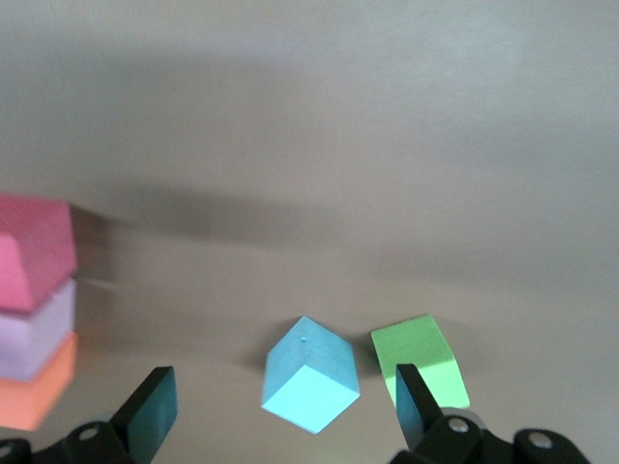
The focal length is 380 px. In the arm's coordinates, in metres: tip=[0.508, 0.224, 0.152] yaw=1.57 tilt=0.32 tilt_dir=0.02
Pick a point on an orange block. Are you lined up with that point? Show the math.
Orange block: pixel (26, 401)
Going straight down, the gripper lands at: (294, 227)
Gap right in the image ≈ -0.212 m
Gap up in the image ≈ -0.115 m
Image right, in the arm's axes = (cos(yaw), sin(yaw)) = (cos(1.57), sin(1.57)) = (0.001, 1.000)
Image up, in the arm's axes = (-sin(yaw), cos(yaw)) = (-1.000, 0.001)
Move = gap right × image right + gap up × image up = -0.212 × (0.001, 1.000) + (-0.115) × (-1.000, 0.001) = (0.115, -0.212) m
Goal = tip + move = (0.508, 0.224) + (0.115, -0.212) = (0.623, 0.012) m
Distance to move = √(0.115² + (-0.212)²) = 0.241 m
Lined up (within 0.02 m)? 0.241 ≥ 0.02, so no
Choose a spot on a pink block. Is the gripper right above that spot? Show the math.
Pink block: pixel (37, 246)
Going straight down, the gripper lands at: (294, 227)
Gap right in the image ≈ -0.177 m
Gap up in the image ≈ 0.010 m (measured parallel to the ground, though from here the point appears below the landing spot)
Image right, in the arm's axes = (cos(yaw), sin(yaw)) = (cos(1.57), sin(1.57)) = (0.001, 1.000)
Image up, in the arm's axes = (-sin(yaw), cos(yaw)) = (-1.000, 0.001)
Move = gap right × image right + gap up × image up = -0.177 × (0.001, 1.000) + 0.010 × (-1.000, 0.001) = (-0.010, -0.177) m
Goal = tip + move = (0.508, 0.224) + (-0.010, -0.177) = (0.498, 0.047) m
Distance to move = √((-0.010)² + (-0.177)²) = 0.177 m
Lined up (within 0.02 m)? 0.177 ≥ 0.02, so no
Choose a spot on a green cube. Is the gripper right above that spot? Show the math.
Green cube: pixel (416, 342)
Going straight down, the gripper lands at: (294, 227)
Gap right in the image ≈ 0.103 m
Gap up in the image ≈ -0.099 m
Image right, in the arm's axes = (cos(yaw), sin(yaw)) = (cos(1.57), sin(1.57)) = (0.001, 1.000)
Image up, in the arm's axes = (-sin(yaw), cos(yaw)) = (-1.000, 0.001)
Move = gap right × image right + gap up × image up = 0.103 × (0.001, 1.000) + (-0.099) × (-1.000, 0.001) = (0.099, 0.103) m
Goal = tip + move = (0.508, 0.224) + (0.099, 0.103) = (0.607, 0.327) m
Distance to move = √(0.099² + 0.103²) = 0.143 m
Lined up (within 0.02 m)? 0.143 ≥ 0.02, so no
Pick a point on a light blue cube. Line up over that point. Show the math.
Light blue cube: pixel (310, 377)
Going straight down, the gripper lands at: (294, 227)
Gap right in the image ≈ 0.011 m
Gap up in the image ≈ -0.103 m
Image right, in the arm's axes = (cos(yaw), sin(yaw)) = (cos(1.57), sin(1.57)) = (0.001, 1.000)
Image up, in the arm's axes = (-sin(yaw), cos(yaw)) = (-1.000, 0.001)
Move = gap right × image right + gap up × image up = 0.011 × (0.001, 1.000) + (-0.103) × (-1.000, 0.001) = (0.103, 0.011) m
Goal = tip + move = (0.508, 0.224) + (0.103, 0.011) = (0.611, 0.235) m
Distance to move = √(0.103² + 0.011²) = 0.104 m
Lined up before the move (within 0.02 m)? 0.104 ≥ 0.02, so no
